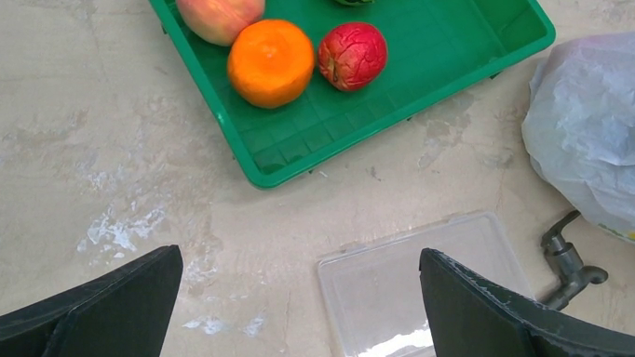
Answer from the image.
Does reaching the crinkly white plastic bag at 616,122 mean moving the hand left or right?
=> right
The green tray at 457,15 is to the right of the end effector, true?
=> yes
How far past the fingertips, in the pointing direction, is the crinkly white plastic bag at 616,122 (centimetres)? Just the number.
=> 20.5
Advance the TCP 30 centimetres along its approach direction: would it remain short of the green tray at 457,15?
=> yes
